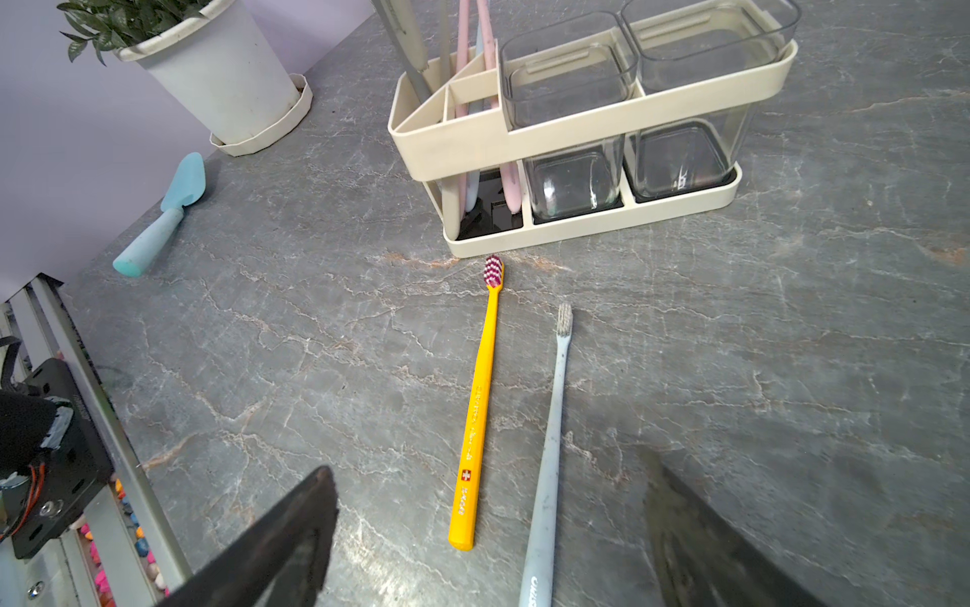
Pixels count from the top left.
Question: What is the current distance between the fingertips and the toothbrush at column 470, row 460?
A. 117mm
B. 13mm
C. 27mm
D. 56mm
Answer: A. 117mm

